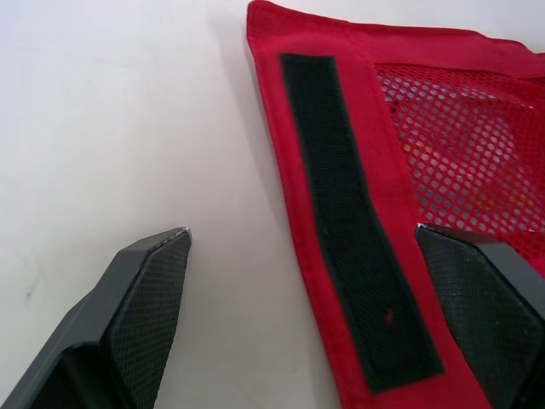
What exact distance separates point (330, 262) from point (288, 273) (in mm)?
14

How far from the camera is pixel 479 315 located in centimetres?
7.1

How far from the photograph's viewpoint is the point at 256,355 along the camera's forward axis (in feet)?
0.303

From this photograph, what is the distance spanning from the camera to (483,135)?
14.4 centimetres

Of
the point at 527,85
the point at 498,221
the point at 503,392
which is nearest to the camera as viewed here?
the point at 503,392

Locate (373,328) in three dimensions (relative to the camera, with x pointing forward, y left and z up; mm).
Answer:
(95, -28, -34)

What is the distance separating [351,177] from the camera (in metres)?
0.116

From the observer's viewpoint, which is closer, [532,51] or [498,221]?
[498,221]

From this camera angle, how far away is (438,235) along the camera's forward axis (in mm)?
87

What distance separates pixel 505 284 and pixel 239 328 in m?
0.065

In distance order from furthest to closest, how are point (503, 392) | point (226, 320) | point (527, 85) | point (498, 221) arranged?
point (527, 85), point (498, 221), point (226, 320), point (503, 392)

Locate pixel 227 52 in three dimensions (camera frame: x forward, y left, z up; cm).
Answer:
(13.3, 1.9, 6.2)

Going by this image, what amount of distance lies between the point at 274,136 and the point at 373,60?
61 mm

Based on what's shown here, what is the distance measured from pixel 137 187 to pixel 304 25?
0.096 metres

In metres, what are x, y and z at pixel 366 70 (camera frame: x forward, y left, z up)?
(0.135, -0.037, 0.056)

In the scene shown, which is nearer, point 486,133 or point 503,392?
point 503,392

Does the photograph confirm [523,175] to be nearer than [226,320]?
No

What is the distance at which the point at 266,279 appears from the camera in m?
0.102

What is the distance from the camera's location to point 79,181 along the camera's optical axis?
0.099 metres

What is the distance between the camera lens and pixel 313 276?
100 mm

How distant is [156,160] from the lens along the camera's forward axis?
10.8 cm

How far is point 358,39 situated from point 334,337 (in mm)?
123

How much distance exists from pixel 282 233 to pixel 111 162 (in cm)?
5.8
